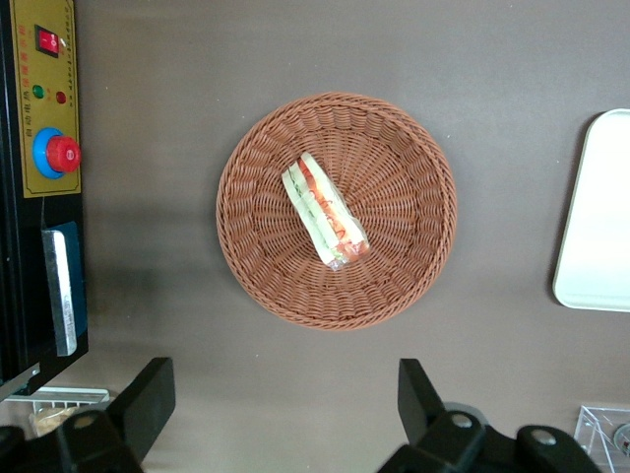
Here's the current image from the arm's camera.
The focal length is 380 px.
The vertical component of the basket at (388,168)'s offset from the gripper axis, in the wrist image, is 3.6 in up.
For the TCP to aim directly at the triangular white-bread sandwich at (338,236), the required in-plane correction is 1.4 in right and 0.6 in up.
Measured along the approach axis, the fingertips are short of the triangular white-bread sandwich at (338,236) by 10.1 in.
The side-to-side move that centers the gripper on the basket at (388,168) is 4.2 in right.
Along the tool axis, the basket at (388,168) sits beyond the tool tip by 13.9 in.
